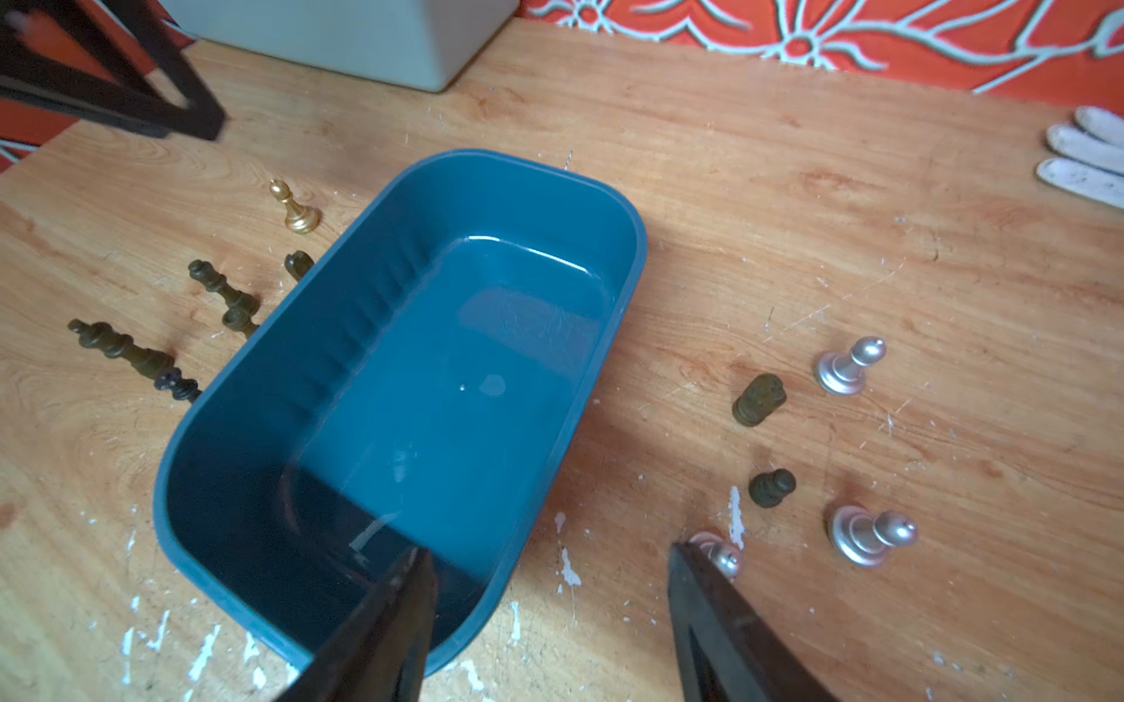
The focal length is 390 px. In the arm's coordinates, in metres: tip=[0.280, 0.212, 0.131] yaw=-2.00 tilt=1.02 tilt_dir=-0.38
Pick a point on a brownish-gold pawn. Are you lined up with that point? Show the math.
Brownish-gold pawn: pixel (302, 215)
Where the gripper would land if lowered straight down: (568, 585)
Offset right in the picture ≈ -0.222 m
Offset up in the picture ≈ 0.250 m
Picture right, in the arm's axes = (cos(yaw), sin(yaw)) = (cos(-2.00), sin(-2.00)) = (-0.416, -0.909)
Picture up, in the arm's axes = (-sin(yaw), cos(yaw)) = (0.909, -0.416)
Move = offset right × picture right + offset up × picture up = -0.222 × (-0.416, -0.909) + 0.250 × (0.909, -0.416) = (0.320, 0.098) m
Goal = tip + move = (0.280, 0.212) + (0.320, 0.098) = (0.600, 0.310) m
Distance to move = √(0.320² + 0.098²) = 0.335 m
Lined up (within 0.02 m)? 0.335 ≥ 0.02, so no
